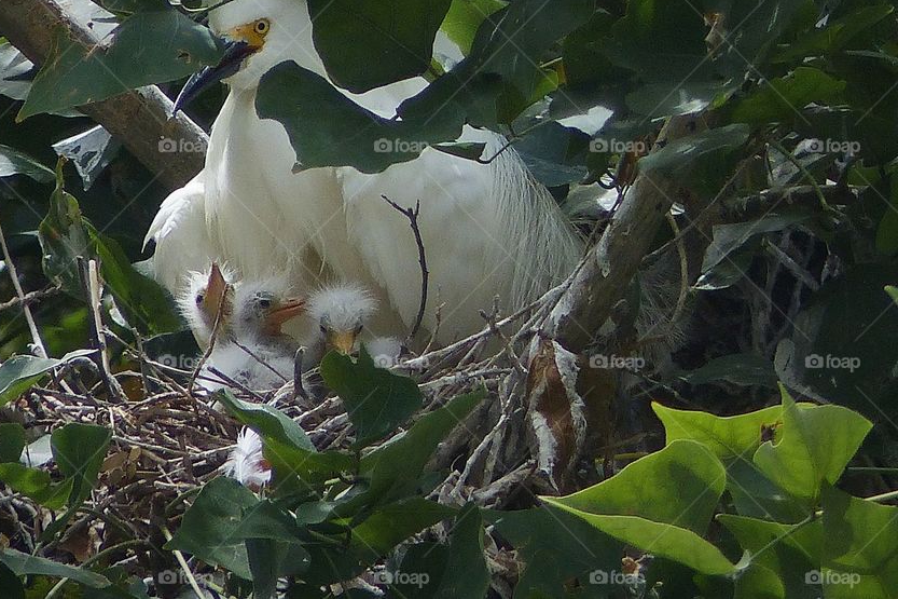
[INFO] the green leaf at <122, 62> range from camera: 118 cm
[INFO] measured distance the green leaf at <122, 62> to the small branch fork at <422, 255>: 41 cm
[INFO] the small branch fork at <422, 255> camera depth: 152 cm
[INFO] the bare twig at <8, 254>/the surface at <520, 69> closer to camera: the surface at <520, 69>
